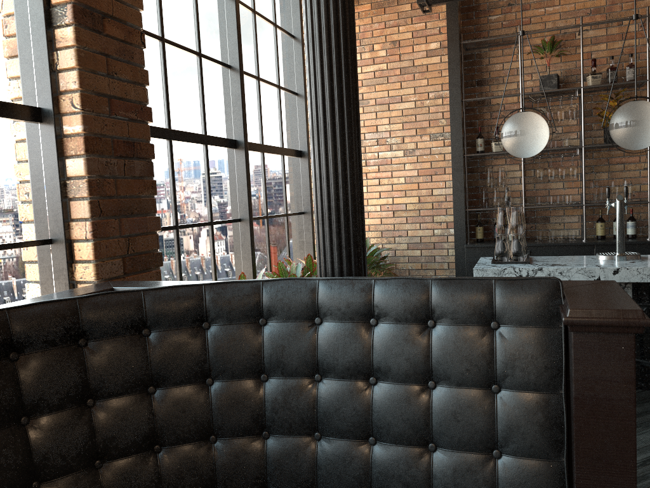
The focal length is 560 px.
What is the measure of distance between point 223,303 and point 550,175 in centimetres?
476

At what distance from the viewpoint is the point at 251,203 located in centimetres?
404

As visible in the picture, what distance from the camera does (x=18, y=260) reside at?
89.8 inches

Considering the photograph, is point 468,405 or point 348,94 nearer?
point 468,405

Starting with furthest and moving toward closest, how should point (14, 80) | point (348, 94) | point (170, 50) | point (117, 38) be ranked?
point (170, 50), point (117, 38), point (14, 80), point (348, 94)

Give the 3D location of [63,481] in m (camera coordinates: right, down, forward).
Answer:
(-0.71, 0.65, 1.54)

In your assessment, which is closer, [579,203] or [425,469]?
[425,469]

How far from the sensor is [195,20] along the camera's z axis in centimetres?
355

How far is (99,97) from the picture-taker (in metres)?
2.45

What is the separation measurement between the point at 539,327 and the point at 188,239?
238cm

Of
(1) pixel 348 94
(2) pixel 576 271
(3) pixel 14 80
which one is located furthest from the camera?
(2) pixel 576 271

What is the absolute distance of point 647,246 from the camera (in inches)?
209

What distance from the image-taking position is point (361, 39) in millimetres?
6115

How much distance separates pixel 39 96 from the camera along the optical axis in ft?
7.82

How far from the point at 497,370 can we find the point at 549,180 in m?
4.94

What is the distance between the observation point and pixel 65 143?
2.40m

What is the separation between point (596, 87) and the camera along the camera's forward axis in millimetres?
5568

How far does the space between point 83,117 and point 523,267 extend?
9.79 ft

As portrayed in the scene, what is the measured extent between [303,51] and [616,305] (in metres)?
4.22

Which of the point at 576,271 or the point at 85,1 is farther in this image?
the point at 576,271

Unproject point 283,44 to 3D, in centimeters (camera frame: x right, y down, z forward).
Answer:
(-36, -171, 485)

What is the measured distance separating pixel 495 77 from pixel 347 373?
17.1 feet

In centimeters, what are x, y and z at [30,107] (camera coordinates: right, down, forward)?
(-122, -56, 234)
